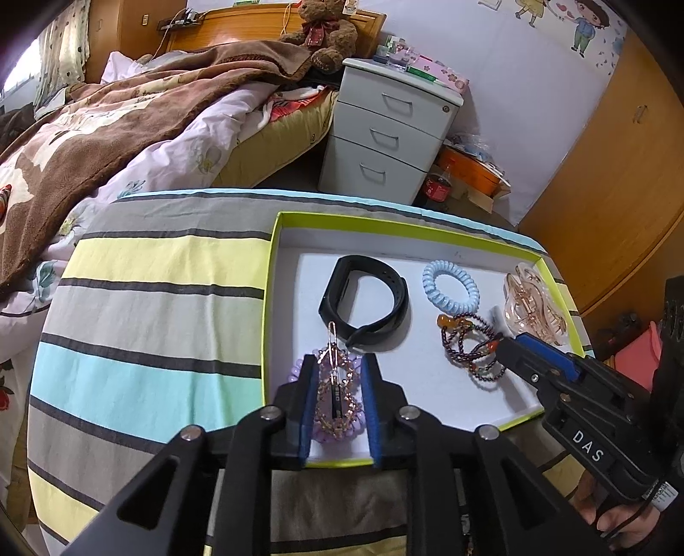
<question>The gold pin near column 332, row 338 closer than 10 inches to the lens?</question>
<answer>Yes</answer>
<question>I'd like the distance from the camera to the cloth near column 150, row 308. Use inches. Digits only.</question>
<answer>5.6</answer>
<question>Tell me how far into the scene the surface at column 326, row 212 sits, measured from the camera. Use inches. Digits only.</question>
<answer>8.9</answer>
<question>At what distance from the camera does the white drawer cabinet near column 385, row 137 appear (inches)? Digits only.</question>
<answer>30.8</answer>
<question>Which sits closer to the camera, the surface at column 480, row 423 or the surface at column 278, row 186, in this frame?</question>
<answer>surface at column 480, row 423</answer>
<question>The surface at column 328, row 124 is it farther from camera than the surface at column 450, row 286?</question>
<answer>Yes</answer>
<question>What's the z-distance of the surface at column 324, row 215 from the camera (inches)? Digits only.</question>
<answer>7.0</answer>
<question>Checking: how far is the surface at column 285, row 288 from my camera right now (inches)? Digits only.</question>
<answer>6.8</answer>
